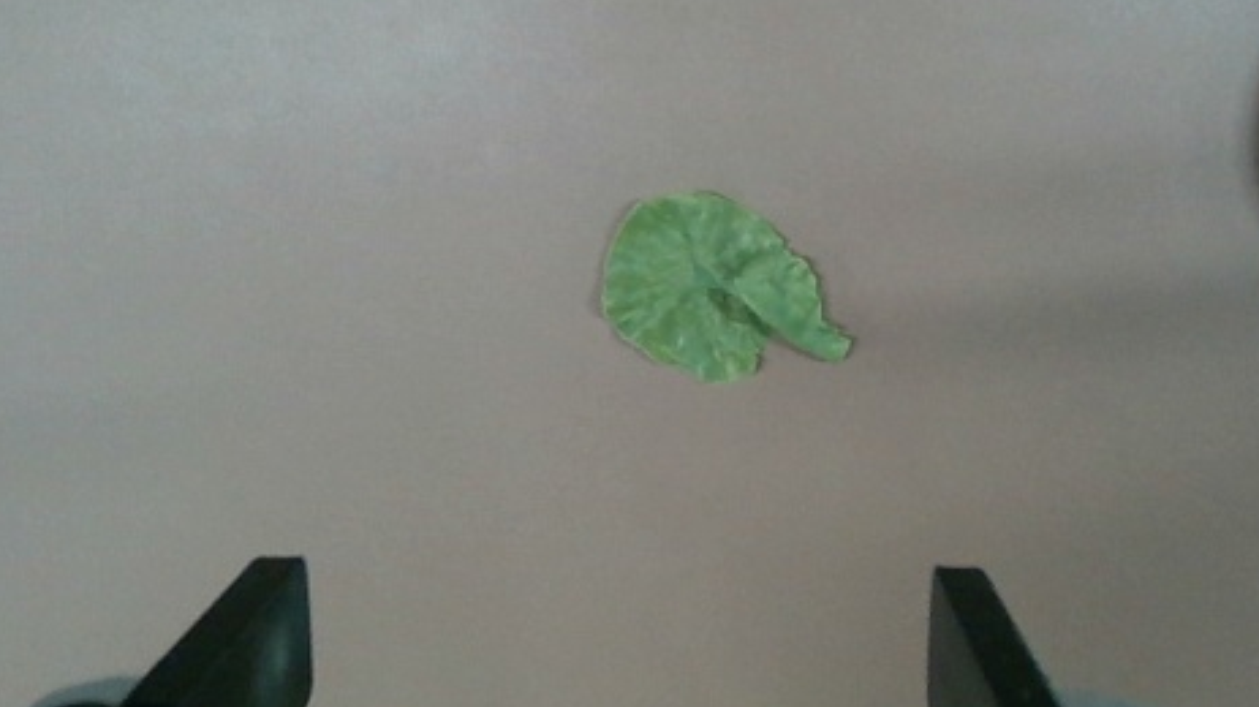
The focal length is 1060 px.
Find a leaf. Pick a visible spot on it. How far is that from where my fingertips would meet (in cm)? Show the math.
Where the fingertips would meet: at (622, 619), depth: about 16.4 cm
Leaf: at (700, 284), depth: about 60.4 cm
Forward = object depth - fingertip depth = 60.4 - 16.4 = 44.0 cm
Right of the fingertips: about 1.7 cm
Down from the fingertips: about -2.6 cm
Distance = sqrt(forward^2 + right^2 + down^2) = sqrt(44.0^2 + 1.7^2 + (-2.6)^2) = 44.1 cm
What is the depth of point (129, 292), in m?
0.613
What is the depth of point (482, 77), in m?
0.595
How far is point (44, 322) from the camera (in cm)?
61.6
